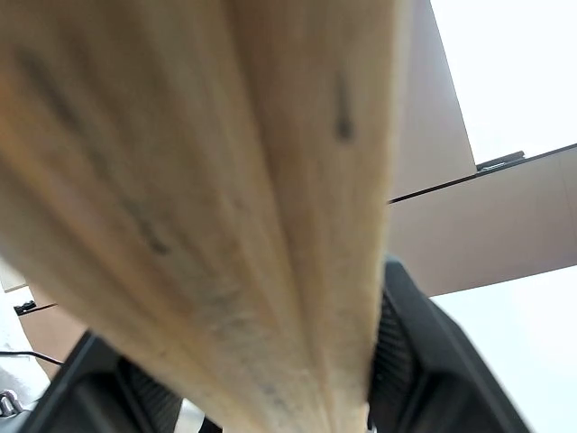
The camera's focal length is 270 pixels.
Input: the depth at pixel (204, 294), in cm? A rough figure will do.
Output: 5 cm.
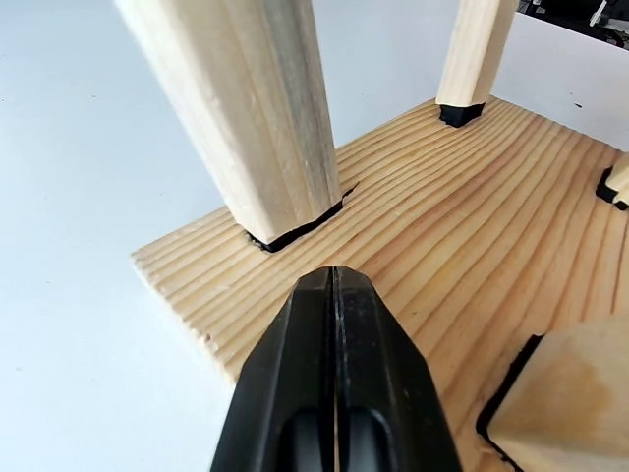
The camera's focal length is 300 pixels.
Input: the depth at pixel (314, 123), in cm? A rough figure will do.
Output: 11 cm.
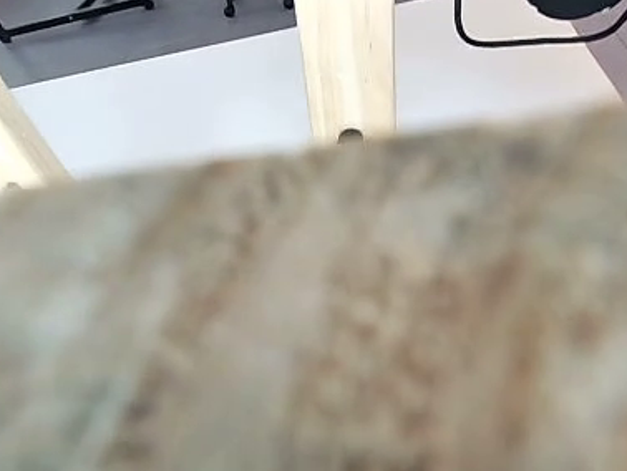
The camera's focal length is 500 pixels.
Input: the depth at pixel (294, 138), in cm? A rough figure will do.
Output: 48 cm.
